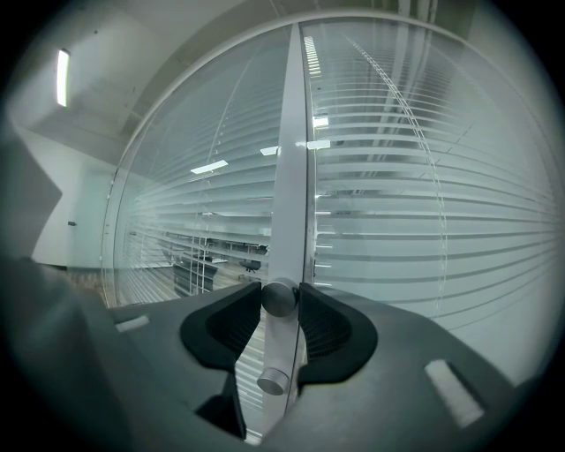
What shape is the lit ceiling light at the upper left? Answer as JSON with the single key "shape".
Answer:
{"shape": "rectangular"}
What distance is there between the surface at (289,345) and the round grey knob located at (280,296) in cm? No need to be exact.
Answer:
6
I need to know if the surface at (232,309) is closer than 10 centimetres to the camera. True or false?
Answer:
True.
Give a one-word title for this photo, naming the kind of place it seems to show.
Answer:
Office
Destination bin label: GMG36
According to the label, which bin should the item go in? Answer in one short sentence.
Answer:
It should go in bin GMG36.
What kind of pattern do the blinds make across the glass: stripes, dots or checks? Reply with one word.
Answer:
Stripes
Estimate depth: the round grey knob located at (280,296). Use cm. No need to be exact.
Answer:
11
